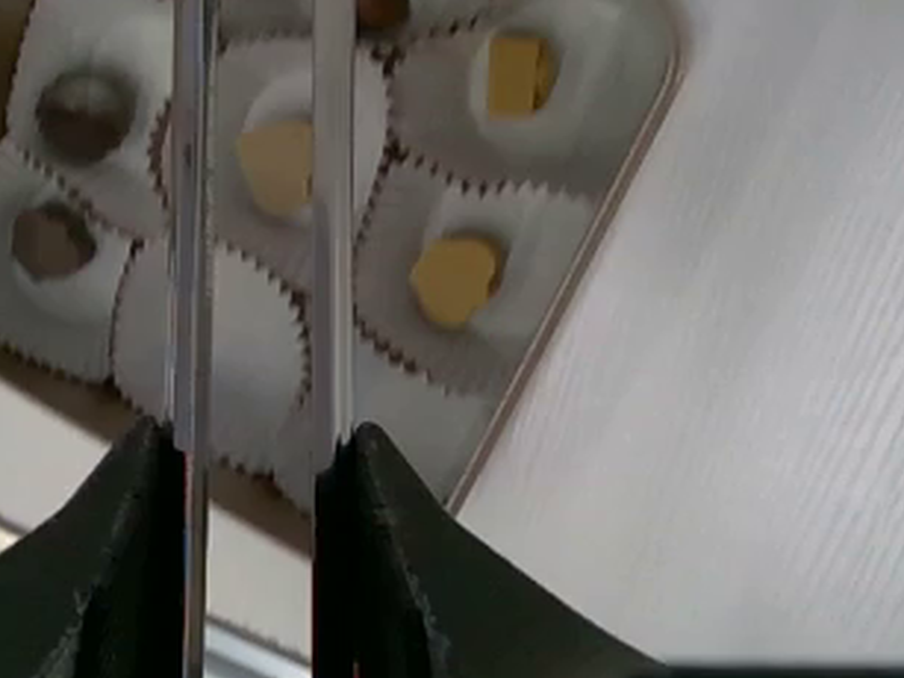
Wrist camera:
Q: Tell me the width of the brown chocolate located at (83, 107) in the real world. Report lengths in cm. Tell me briefly.
A: 3.1 centimeters, roughly.
